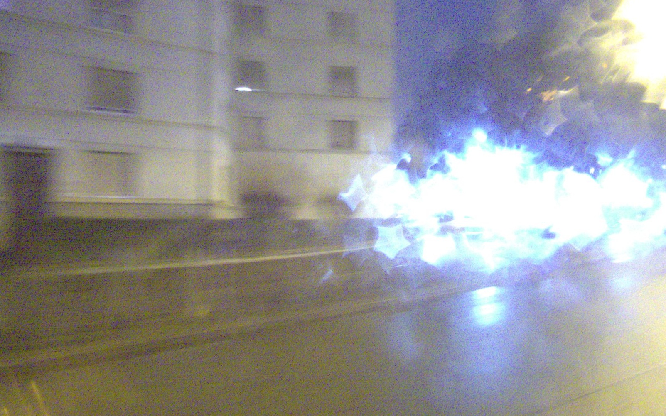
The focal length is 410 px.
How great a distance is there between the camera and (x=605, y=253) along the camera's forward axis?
481 inches

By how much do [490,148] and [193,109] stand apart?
3718 cm

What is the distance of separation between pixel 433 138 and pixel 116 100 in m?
33.5

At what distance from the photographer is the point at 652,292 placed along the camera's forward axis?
6690 mm

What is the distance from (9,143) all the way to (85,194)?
2.68 m

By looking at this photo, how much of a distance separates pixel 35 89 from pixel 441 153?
32479mm

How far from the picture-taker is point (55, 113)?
15.3 meters

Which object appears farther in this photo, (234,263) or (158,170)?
(158,170)

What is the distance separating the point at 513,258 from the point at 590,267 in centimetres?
191

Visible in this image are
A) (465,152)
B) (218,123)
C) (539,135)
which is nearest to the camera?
(218,123)

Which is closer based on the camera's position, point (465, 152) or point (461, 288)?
point (461, 288)

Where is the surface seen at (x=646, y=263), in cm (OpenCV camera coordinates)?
(806, 138, 996)

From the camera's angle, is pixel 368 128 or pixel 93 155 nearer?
pixel 93 155

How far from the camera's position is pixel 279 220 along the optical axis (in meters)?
12.6

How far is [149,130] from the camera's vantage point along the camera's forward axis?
16573 mm

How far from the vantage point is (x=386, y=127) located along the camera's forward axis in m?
23.7

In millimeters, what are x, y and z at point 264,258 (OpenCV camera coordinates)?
(-1959, 1394, 12005)

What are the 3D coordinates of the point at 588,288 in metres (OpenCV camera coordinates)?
(4.76, 1.45, 7.29)

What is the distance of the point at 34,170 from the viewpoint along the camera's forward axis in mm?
15270

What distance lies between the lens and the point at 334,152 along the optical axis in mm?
23386

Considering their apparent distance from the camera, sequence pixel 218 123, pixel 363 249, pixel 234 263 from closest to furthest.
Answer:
pixel 234 263 → pixel 363 249 → pixel 218 123

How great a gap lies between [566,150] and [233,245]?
2469 centimetres

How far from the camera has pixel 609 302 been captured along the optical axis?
6.21 meters
